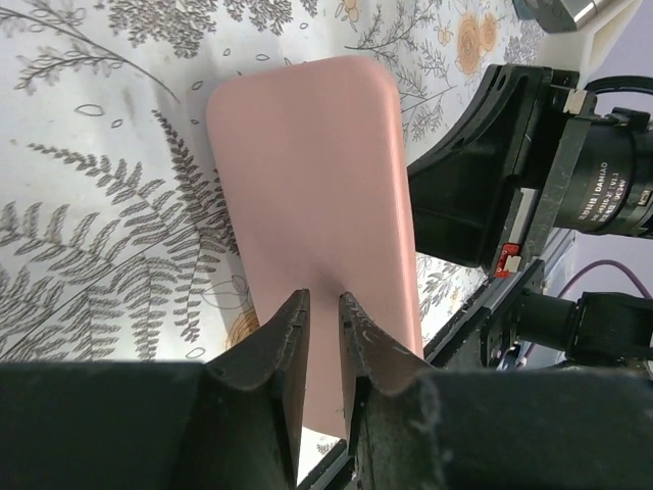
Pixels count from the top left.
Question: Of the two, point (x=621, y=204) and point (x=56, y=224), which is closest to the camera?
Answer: point (x=56, y=224)

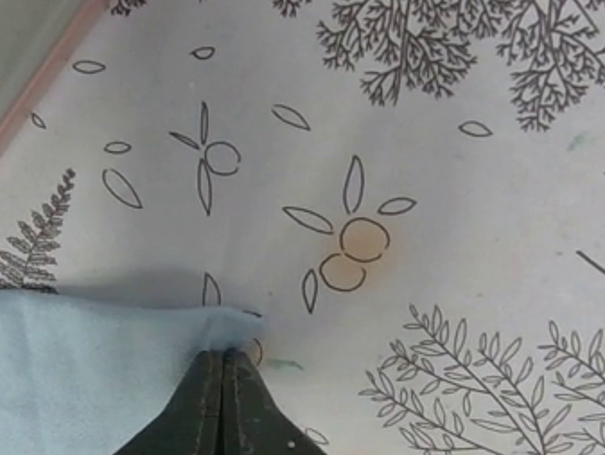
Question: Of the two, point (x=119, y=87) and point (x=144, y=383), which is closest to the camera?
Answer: point (x=119, y=87)

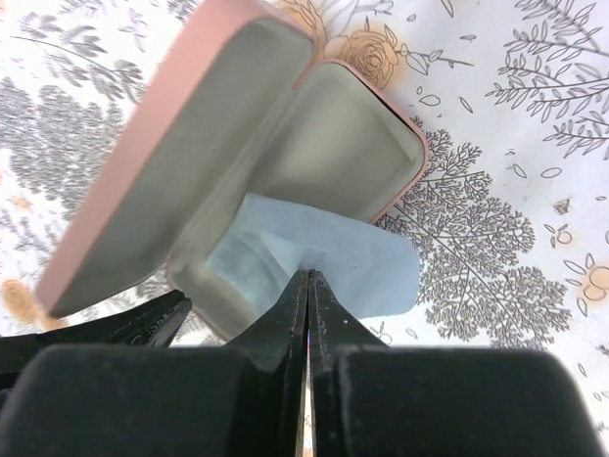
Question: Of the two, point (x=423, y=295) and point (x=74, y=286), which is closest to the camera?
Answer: point (x=74, y=286)

